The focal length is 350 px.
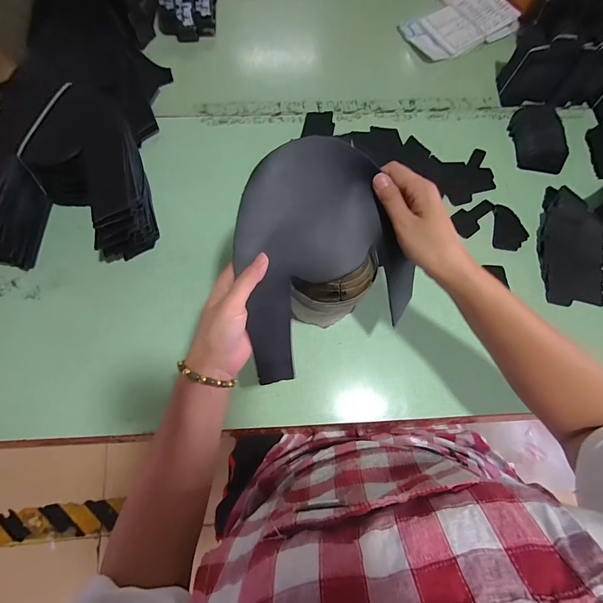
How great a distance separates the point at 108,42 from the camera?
0.597m

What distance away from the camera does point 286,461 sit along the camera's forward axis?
445 millimetres

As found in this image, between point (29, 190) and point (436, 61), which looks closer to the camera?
point (29, 190)

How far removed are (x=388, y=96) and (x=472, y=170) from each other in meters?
0.209

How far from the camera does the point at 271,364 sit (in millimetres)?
367

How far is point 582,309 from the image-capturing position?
520mm

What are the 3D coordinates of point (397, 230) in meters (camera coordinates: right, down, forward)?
(0.093, -0.069, 0.336)

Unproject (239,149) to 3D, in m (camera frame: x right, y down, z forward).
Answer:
(-0.109, -0.265, 0.604)

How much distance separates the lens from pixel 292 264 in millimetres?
356

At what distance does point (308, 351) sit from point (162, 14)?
2.180ft

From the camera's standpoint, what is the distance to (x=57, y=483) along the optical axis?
3.660 feet

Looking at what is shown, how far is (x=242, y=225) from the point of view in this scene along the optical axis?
339 millimetres

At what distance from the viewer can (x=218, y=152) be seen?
1.973ft

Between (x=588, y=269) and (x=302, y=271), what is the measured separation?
474mm

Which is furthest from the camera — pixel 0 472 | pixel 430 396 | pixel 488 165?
pixel 0 472

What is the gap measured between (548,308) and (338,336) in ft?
1.050

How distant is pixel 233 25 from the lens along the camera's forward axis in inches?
26.43

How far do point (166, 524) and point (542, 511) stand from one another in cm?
28.3

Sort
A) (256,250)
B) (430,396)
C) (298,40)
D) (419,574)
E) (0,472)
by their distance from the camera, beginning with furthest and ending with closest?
1. (0,472)
2. (298,40)
3. (430,396)
4. (256,250)
5. (419,574)

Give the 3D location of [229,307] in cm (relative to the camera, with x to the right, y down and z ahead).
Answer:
(-6.5, 0.6, 31.2)

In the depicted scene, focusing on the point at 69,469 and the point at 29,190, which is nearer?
the point at 29,190

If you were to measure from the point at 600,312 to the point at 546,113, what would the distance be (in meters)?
0.354

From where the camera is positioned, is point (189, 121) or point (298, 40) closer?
point (189, 121)
